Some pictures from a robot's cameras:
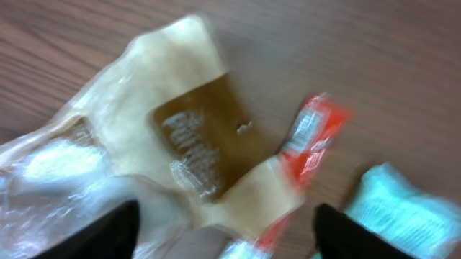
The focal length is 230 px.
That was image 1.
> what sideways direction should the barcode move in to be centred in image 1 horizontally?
Left
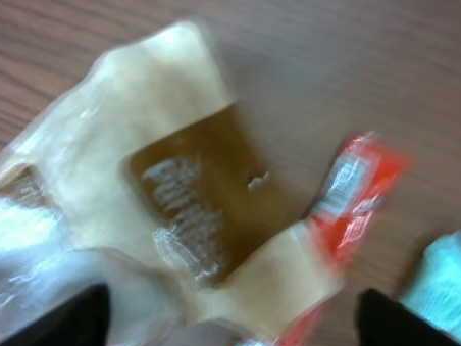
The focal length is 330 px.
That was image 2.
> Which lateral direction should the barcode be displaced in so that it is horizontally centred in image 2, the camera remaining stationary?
Left
